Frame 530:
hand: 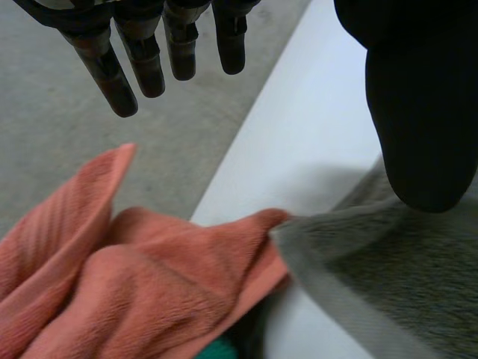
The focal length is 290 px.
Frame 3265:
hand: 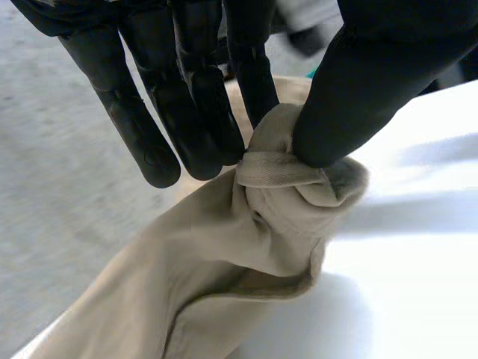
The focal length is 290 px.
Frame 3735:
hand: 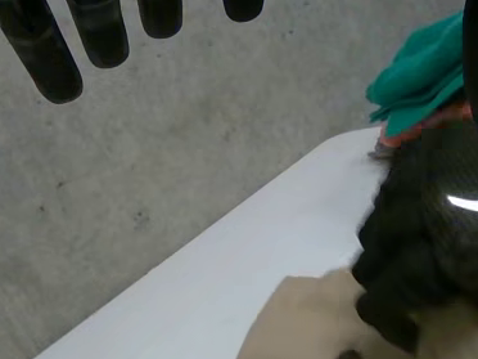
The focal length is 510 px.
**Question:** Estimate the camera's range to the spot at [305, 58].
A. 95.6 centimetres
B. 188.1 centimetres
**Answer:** A.

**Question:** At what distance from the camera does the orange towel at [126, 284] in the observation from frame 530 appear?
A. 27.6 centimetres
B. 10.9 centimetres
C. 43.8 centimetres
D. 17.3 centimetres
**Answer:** D.

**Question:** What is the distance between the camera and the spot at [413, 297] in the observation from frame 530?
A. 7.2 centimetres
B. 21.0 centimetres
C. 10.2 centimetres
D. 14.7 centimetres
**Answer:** D.

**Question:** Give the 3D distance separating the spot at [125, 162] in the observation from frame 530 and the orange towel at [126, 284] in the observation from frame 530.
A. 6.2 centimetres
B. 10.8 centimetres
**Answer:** B.

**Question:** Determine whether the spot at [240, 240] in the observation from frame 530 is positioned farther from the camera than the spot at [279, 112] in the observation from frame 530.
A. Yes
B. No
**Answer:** B.

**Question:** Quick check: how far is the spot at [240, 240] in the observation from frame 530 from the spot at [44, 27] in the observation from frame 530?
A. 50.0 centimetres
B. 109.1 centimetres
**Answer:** A.

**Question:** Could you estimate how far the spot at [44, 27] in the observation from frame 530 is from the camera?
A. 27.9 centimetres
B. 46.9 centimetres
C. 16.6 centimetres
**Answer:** B.

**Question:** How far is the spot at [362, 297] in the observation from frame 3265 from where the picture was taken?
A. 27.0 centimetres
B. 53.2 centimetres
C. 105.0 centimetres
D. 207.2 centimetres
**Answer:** A.

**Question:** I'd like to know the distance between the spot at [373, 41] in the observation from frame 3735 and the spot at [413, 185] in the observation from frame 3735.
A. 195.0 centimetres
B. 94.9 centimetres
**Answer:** B.

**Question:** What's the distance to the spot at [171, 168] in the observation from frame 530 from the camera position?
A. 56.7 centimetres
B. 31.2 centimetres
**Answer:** A.

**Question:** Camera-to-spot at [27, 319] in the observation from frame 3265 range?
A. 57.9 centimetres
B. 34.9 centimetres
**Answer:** A.

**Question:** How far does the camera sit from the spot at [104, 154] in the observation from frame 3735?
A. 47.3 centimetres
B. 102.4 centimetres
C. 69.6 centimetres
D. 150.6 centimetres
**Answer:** C.

